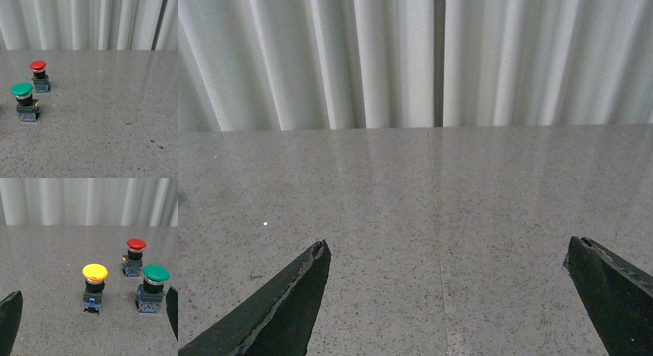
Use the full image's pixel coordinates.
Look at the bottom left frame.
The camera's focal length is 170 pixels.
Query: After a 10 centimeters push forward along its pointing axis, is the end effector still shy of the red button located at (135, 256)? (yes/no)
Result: Yes.
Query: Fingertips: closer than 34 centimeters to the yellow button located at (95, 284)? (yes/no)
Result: Yes.
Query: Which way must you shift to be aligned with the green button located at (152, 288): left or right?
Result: Right.
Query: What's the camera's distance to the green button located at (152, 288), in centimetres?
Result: 26.8 centimeters.
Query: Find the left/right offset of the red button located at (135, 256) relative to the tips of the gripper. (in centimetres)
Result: 11.4 centimeters to the right.
